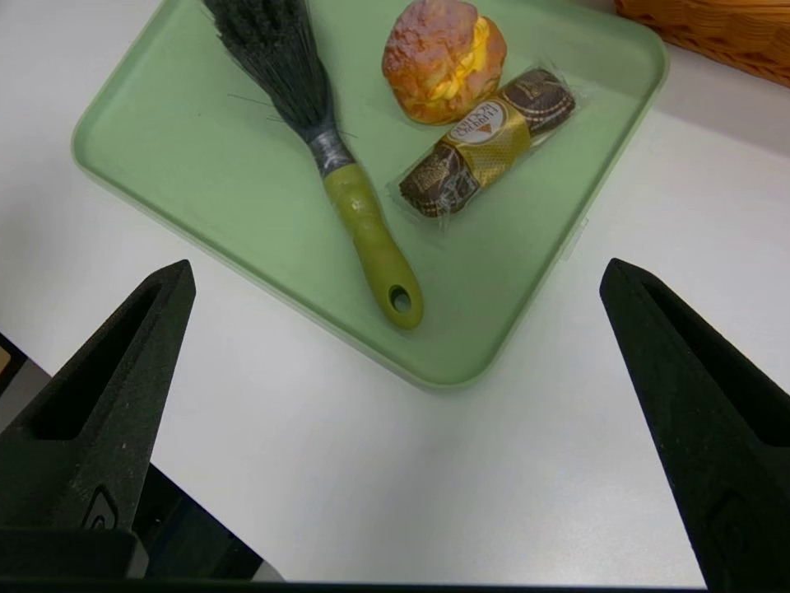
Between the tray seen at <183, 141> and the image centre, which has the larger pixel x-coordinate, the object or the centre? -> the centre
Would panning the wrist camera slightly left bring the tray seen at <183, 141> nearer the image centre? -> yes
